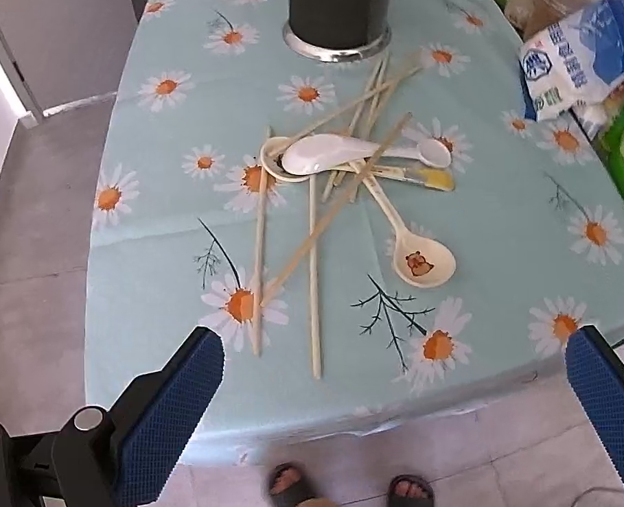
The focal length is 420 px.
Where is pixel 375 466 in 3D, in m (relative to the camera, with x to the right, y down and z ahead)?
(0.141, 0.566, 1.016)

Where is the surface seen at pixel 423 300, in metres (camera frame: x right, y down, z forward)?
(0.076, 0.034, 0.287)

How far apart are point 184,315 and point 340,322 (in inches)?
4.31

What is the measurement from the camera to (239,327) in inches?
11.19

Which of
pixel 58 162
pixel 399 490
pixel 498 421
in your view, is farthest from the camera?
pixel 58 162

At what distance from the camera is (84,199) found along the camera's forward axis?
1.409 m

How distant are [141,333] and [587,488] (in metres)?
1.280

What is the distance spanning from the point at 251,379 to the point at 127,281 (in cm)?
12.1

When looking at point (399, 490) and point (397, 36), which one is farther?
point (399, 490)

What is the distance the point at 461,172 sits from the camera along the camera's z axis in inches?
13.17

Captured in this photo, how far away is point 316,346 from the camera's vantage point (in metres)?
0.274

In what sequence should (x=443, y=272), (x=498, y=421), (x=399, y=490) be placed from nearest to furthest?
(x=443, y=272) < (x=399, y=490) < (x=498, y=421)

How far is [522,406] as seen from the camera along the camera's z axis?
105.4 cm

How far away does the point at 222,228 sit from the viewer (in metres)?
0.319

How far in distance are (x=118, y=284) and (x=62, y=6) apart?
149.2cm

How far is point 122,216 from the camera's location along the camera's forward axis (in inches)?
12.88

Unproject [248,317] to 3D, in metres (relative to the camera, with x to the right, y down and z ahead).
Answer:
(-0.044, 0.044, 0.287)

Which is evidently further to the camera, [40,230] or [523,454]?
[40,230]

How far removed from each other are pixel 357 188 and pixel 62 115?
1.826m

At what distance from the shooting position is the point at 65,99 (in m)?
1.561

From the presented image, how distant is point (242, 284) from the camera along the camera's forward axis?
0.298m

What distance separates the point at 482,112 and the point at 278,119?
19.4 cm

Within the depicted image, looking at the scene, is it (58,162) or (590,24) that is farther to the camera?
(58,162)
